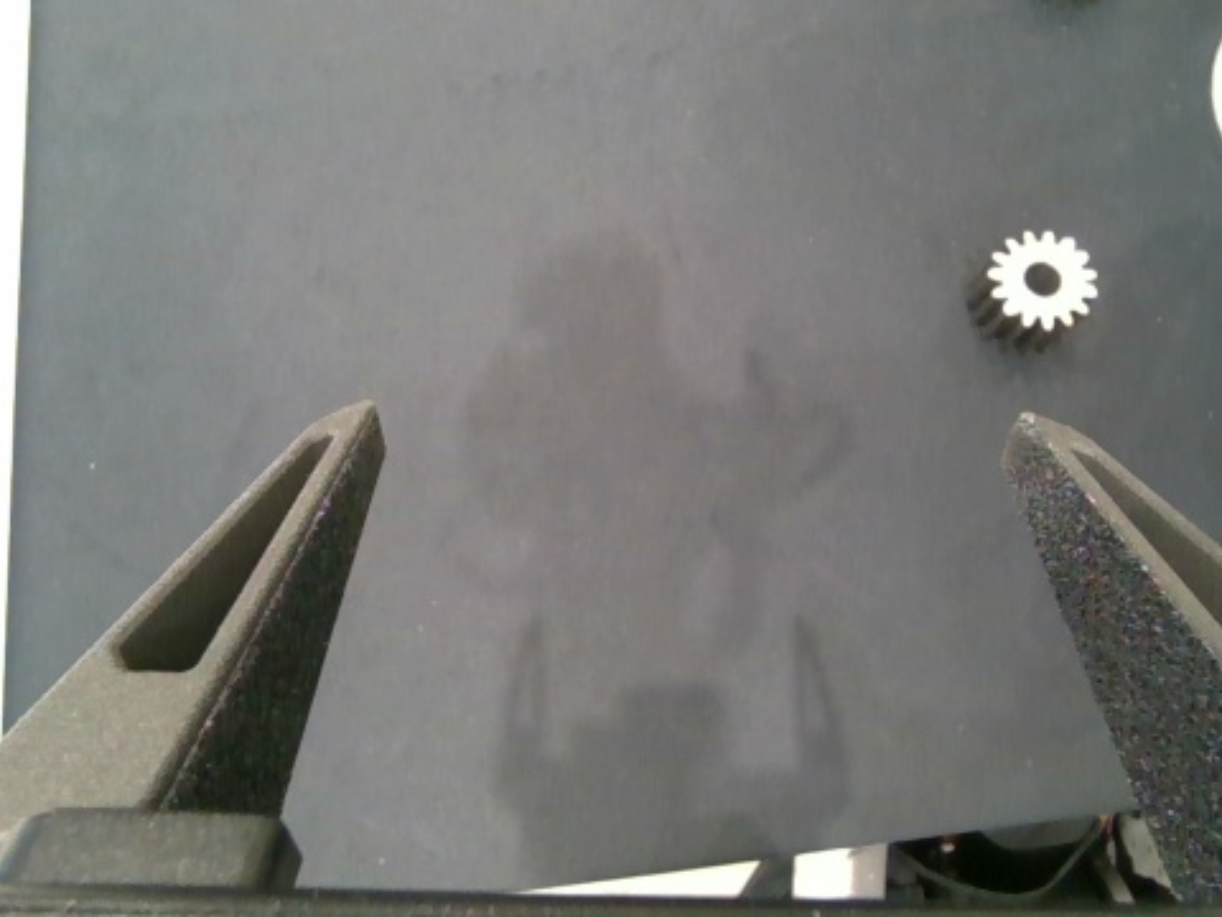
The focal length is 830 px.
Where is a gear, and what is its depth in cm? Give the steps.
Position in the image: (1037, 291)
Opposite edges: (1013, 342), (1062, 238)
Size in the image = √((1062 - 1013)² + (342 - 238)²) = 115 px
Real size ≈ 4.5 cm
Distance from the camera = focal length · real size / size in the image = 830 · 4.5 / 115 = 32.5 cm
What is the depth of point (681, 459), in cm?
33.9
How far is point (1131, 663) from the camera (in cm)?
9.3
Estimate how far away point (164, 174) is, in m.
0.375
